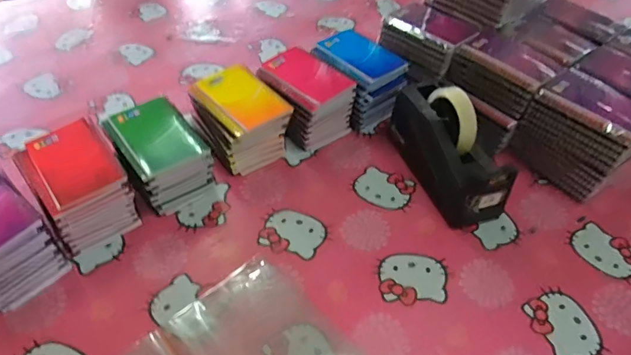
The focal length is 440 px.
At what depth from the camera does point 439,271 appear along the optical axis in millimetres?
561

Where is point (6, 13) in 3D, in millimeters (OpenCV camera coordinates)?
(-663, -351, 912)

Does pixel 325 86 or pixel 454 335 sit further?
pixel 325 86

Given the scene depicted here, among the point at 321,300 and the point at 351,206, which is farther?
the point at 351,206

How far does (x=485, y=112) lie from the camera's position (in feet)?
2.295

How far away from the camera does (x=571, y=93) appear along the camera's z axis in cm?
67.5

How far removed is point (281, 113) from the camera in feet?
2.006

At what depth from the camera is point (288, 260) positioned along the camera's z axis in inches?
21.74

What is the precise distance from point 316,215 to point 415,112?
0.663ft

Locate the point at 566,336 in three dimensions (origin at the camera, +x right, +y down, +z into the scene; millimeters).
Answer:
(283, 181, 520)

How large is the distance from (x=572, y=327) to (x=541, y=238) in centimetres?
12.2

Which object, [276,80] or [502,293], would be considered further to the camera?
[276,80]

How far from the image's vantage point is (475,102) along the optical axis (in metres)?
0.711

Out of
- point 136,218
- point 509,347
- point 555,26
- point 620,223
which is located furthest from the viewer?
point 555,26

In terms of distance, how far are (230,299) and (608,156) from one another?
0.517 meters

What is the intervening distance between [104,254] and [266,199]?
0.222 m

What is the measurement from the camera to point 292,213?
0.598 m

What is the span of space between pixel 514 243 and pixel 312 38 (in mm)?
553

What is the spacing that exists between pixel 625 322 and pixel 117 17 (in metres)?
1.000

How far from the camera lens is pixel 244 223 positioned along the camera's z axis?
582 millimetres

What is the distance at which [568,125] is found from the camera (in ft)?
2.070

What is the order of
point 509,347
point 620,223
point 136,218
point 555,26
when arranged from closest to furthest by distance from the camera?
point 509,347
point 136,218
point 620,223
point 555,26

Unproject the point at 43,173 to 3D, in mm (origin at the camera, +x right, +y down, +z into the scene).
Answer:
(-323, -5, 501)
